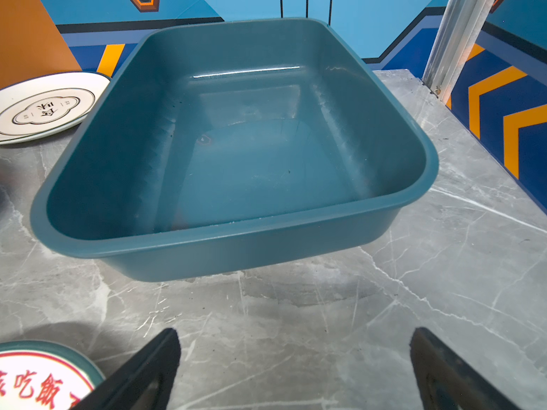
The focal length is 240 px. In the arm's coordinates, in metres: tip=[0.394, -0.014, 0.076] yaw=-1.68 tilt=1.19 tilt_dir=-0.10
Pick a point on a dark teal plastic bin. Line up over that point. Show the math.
Dark teal plastic bin: pixel (246, 154)
Spot straight below the gripper: (297, 372)
Offset right in the image ≈ -0.057 m
Offset up in the image ≈ 0.190 m
Image right, in the arm's axes = (cos(yaw), sin(yaw)) = (cos(-1.68), sin(-1.68)) = (-0.109, -0.994)
Image up, in the arm's axes = (-sin(yaw), cos(yaw)) = (0.994, -0.109)
Move = offset right · image right + offset up · image up = -0.057 · (-0.109, -0.994) + 0.190 · (0.994, -0.109) = (0.195, 0.036) m
Target = tip + move = (0.394, -0.014) + (0.195, 0.036) = (0.589, 0.022) m
Length of the move = √(0.195² + 0.036²) = 0.198 m
Lined up before the move (within 0.02 m)? 0.198 ≥ 0.02, so no
